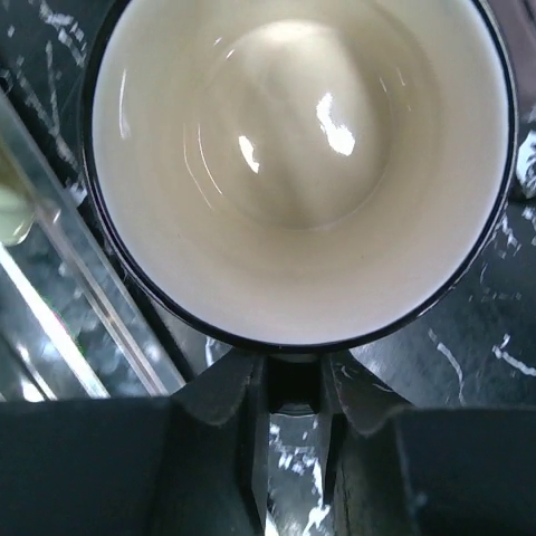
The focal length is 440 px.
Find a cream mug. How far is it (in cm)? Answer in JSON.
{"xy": [298, 161], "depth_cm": 12.6}
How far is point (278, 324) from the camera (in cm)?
10.2
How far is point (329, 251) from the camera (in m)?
0.12
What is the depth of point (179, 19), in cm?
9.2
